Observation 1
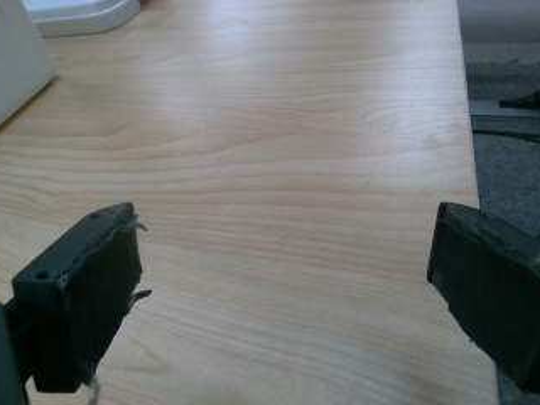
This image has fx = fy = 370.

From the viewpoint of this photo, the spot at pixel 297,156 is 18.8 cm away.
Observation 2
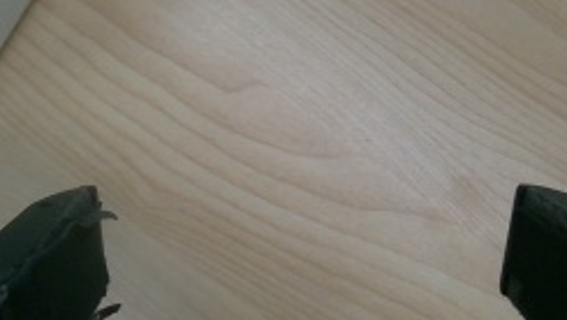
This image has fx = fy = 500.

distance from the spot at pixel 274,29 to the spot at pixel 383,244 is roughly 10.7 cm
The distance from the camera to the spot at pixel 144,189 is 21.9 cm.
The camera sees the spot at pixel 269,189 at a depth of 22.3 cm.
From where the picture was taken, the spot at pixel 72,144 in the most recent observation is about 21.8 cm away.
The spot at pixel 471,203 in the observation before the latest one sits 15.3 cm from the camera.
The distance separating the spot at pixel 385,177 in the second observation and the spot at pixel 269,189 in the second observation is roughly 5.2 cm.
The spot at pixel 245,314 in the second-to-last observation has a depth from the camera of 13.1 cm.
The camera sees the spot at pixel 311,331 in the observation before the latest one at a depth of 12.4 cm.
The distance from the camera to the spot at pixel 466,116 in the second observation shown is 23.0 cm.
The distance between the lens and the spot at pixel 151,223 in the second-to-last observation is 17.0 cm.
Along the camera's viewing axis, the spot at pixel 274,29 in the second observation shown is 22.6 cm out.
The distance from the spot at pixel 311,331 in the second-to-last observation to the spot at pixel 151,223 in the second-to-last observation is 9.0 cm.
